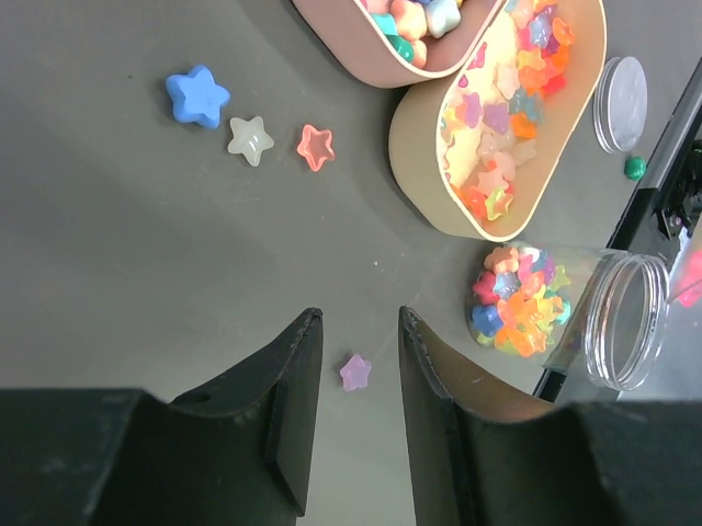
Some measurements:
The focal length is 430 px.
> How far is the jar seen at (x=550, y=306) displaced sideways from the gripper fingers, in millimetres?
Right: 121 mm
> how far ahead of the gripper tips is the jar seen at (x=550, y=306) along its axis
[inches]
2.9 in
